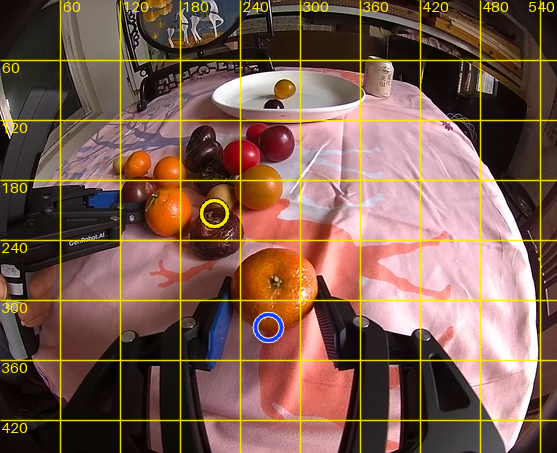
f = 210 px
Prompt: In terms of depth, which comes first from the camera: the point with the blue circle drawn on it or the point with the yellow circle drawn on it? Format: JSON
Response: {"estimate": "point with the blue circle drawn on it"}

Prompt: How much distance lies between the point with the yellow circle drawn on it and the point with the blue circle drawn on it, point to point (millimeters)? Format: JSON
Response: {"estimate_mm": 93}

